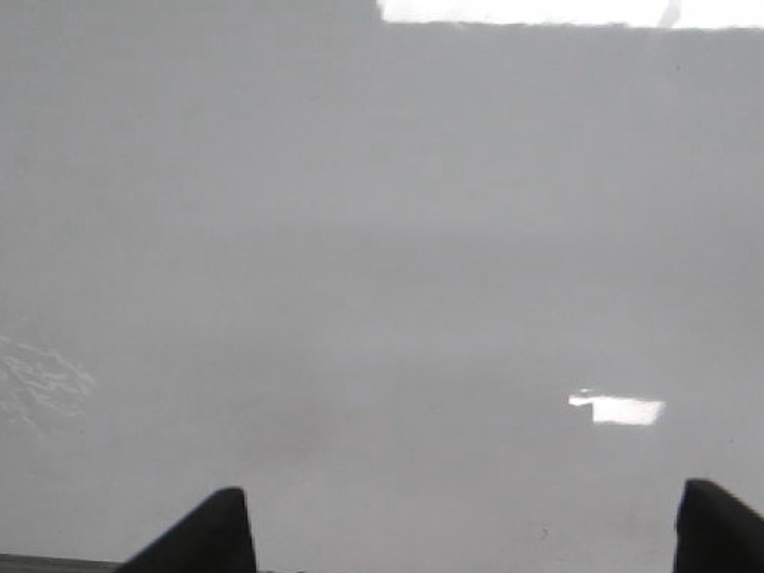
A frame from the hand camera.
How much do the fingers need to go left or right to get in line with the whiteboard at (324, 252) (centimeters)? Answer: Left by 6.0 centimeters
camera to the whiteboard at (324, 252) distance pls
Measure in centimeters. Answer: 30.9 centimeters
